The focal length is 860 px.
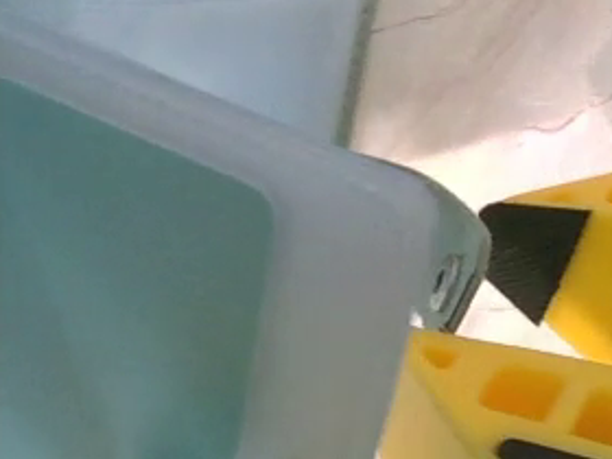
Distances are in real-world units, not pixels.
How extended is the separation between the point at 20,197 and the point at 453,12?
104mm

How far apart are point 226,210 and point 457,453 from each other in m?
0.053

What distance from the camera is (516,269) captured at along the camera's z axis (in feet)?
0.573

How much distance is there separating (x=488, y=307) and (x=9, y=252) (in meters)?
0.173

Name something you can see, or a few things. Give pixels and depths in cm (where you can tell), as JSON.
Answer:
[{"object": "teal card", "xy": [121, 333], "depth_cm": 9.3}, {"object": "raised clear sleeve", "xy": [318, 333]}]

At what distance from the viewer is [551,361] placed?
123mm

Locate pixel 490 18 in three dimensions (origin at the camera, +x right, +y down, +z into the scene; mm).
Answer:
(39, -45, 183)

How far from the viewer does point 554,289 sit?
0.173 m

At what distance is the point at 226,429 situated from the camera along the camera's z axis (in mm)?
85

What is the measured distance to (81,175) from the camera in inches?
3.57

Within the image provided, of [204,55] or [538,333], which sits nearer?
[204,55]

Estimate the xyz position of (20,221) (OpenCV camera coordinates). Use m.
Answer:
(-0.034, -0.001, 0.101)

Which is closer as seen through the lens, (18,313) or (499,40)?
(18,313)

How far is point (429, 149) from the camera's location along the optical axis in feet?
0.624

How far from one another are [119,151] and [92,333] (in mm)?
23

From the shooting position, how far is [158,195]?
0.082 metres

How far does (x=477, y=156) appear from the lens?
0.206m

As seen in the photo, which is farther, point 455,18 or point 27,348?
point 455,18
